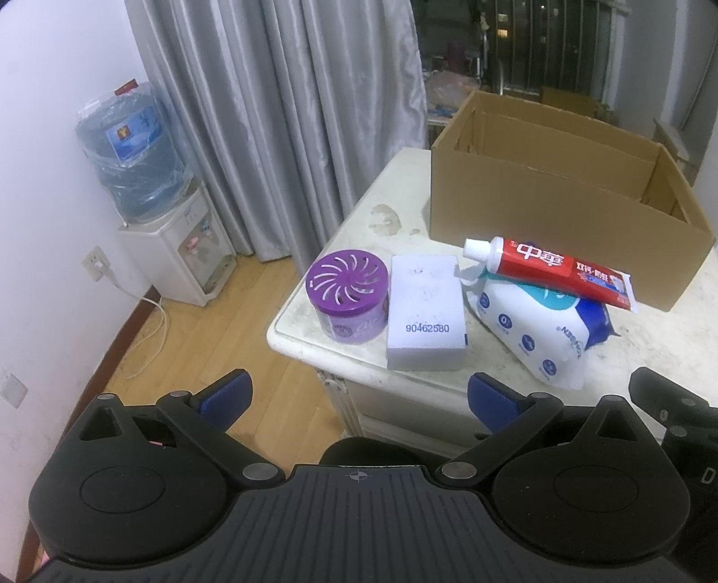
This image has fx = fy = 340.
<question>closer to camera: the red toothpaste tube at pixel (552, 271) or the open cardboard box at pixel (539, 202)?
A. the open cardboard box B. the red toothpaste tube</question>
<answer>B</answer>
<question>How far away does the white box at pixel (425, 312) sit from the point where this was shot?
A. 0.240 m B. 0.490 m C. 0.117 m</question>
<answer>A</answer>
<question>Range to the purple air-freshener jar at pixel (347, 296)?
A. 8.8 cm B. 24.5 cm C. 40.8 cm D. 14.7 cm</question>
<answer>B</answer>
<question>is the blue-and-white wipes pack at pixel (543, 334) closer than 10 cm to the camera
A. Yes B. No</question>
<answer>B</answer>
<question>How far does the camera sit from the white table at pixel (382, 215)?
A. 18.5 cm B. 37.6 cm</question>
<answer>B</answer>
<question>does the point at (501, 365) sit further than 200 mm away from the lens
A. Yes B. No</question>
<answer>A</answer>
